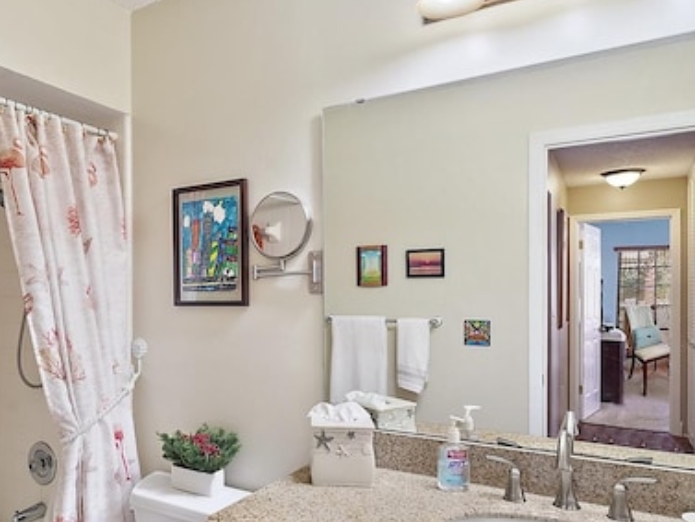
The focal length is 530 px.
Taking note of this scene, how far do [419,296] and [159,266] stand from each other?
38.7 inches

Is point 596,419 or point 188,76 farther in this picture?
point 188,76

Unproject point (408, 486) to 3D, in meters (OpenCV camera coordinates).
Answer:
(0.15, 0.58, 1.37)

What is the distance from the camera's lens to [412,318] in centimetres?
155

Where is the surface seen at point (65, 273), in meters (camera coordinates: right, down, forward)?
(-0.91, 0.04, 1.55)

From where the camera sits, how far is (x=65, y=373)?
151 centimetres

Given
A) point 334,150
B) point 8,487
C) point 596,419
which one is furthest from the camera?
point 8,487

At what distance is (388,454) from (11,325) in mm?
1781

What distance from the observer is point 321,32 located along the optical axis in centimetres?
171

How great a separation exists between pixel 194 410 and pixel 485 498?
101 cm

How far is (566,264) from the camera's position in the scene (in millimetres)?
1459

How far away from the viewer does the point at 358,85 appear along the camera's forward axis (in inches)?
65.1

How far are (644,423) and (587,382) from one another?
0.47ft

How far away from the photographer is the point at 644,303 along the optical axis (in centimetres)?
143

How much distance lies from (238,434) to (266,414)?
0.14m

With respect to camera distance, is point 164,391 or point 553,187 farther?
point 164,391

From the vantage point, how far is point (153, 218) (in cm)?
193

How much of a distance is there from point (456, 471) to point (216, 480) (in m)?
0.73

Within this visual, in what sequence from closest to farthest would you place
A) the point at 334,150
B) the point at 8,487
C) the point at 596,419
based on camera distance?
the point at 596,419, the point at 334,150, the point at 8,487

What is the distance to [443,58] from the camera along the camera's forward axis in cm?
157

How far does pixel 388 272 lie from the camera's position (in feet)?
5.20

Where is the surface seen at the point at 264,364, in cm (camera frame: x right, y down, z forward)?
(-29, 35, 172)

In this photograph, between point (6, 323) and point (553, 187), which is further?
point (6, 323)
